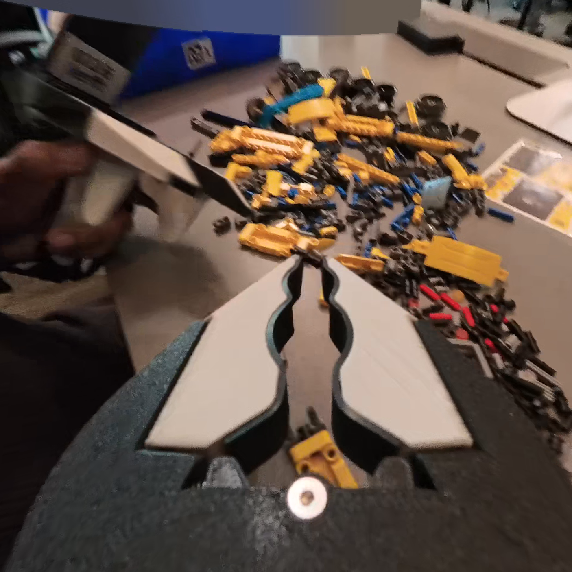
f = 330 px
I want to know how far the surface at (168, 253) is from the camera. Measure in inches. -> Approx. 11.2 inches.
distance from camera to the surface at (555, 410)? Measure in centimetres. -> Approx. 17.9 centimetres.
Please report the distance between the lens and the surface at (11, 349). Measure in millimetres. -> Approx. 245 millimetres.
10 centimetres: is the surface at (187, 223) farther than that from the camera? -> Yes.
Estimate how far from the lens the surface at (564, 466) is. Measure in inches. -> Approx. 6.3 inches.
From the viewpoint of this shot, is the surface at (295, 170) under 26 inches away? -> Yes.
